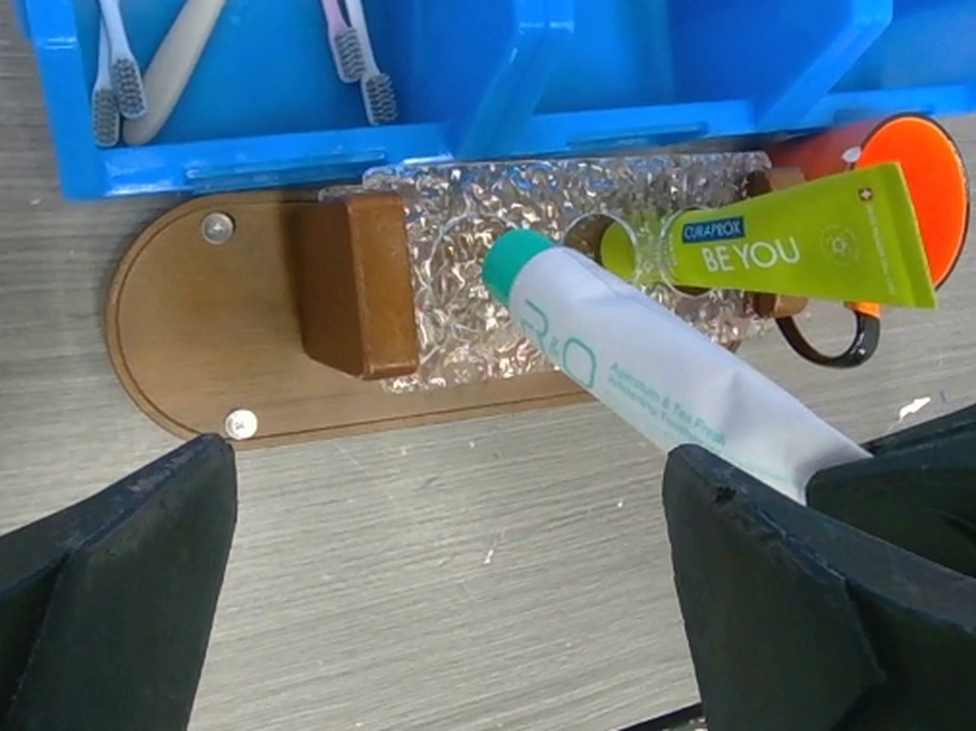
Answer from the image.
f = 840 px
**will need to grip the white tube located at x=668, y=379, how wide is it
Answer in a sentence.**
The span of the white tube located at x=668, y=379 from edge to edge is 1.2 in.

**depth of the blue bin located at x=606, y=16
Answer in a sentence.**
Looking through the camera, the blue bin located at x=606, y=16 is about 15.9 in away.

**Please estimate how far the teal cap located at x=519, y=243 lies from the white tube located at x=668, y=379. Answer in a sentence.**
The actual distance between the teal cap located at x=519, y=243 and the white tube located at x=668, y=379 is close to 2.9 in.

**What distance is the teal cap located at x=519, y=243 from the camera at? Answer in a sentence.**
Measured from the camera, the teal cap located at x=519, y=243 is 10.7 in away.

